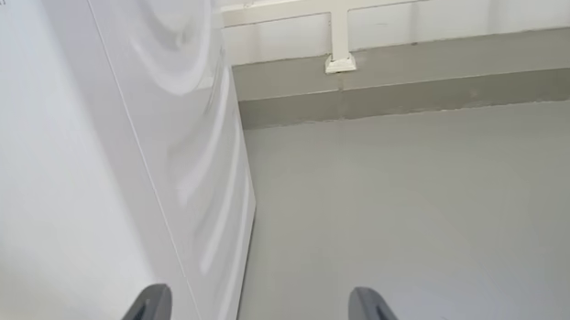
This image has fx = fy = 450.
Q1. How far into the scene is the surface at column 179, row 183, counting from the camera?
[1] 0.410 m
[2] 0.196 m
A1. 1

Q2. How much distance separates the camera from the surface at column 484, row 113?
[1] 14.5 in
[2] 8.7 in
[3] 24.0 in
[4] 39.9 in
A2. 4

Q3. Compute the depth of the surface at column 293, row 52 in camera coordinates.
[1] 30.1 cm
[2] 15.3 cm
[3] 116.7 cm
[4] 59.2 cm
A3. 3

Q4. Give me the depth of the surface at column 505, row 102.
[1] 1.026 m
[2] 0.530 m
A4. 1

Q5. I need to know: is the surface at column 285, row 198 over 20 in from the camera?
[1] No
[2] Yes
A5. 2

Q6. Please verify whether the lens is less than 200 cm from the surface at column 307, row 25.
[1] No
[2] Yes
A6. 2

